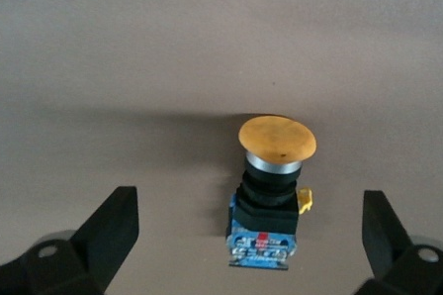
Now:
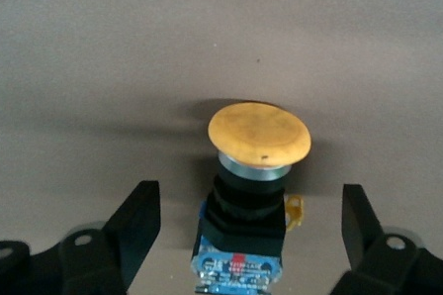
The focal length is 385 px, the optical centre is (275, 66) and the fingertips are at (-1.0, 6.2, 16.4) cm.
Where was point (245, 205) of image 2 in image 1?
[268, 194]
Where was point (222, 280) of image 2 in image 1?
[250, 255]
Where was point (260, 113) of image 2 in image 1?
[277, 123]
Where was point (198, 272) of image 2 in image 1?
[231, 249]
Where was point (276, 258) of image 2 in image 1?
[292, 236]
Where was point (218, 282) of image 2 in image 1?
[246, 256]
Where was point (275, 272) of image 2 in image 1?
[291, 247]
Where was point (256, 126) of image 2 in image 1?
[275, 133]
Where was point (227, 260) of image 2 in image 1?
[254, 238]
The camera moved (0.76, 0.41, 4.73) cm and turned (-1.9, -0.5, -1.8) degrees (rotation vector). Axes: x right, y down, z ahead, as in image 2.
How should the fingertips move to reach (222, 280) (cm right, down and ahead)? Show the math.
Same point in image 1: (250, 255)
Lens distortion: small
Corrected for the turn = (250, 255) rotated by (1.9, 0.5, 1.8) degrees = (248, 238)
Shift in y = 238 - 280 = -42 px
Pixels from centre = 238 - 66 = 172 px
Depth = (focal length × move down - pixels from centre × move ahead) / shift = (385 × 0.41 - 172 × 4.73) / (-42) = (157.85 - 813.56) / (-42) = -655.71 / (-42) = 15.6 cm
Right of the camera = (x - centre x) × depth / focal length = (222 - 275) × 15.6 / 385 = -2.1 cm
Down from the camera = (y - centre y) × depth / focal length = (280 - 66) × 15.6 / 385 = 8.7 cm
Offset = (right, down, depth) - fingertips = (-2.1, 8.7, 15.6) - (-1.0, 6.2, 16.4) = (-1.1, 2.5, -0.8) cm
Between the fingers? no
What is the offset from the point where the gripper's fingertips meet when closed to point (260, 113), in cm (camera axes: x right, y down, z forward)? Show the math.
Same point in image 1: (277, 123)
Lens distortion: small
Corrected for the turn = (277, 123) rotated by (1.9, 0.5, 1.8) degrees = (279, 110)
Shift in x = 279 - 260 = 19 px
Pixels from centre = 279 - 275 = 4 px
Depth = (focal length × move right - pixels from centre × move ahead) / shift = (385 × 0.76 - 4 × 4.73) / 19 = (292.6 - 18.92) / 19 = 273.68 / 19 = 14.4 cm
Right of the camera = (x - centre x) × depth / focal length = (260 - 275) × 14.4 / 385 = -0.6 cm
Down from the camera = (y - centre y) × depth / focal length = (113 - 66) × 14.4 / 385 = 1.8 cm
Offset = (right, down, depth) - fingertips = (-0.6, 1.8, 14.4) - (-1.0, 6.2, 16.4) = (0.4, -4.4, -2.0) cm
Between the fingers? no
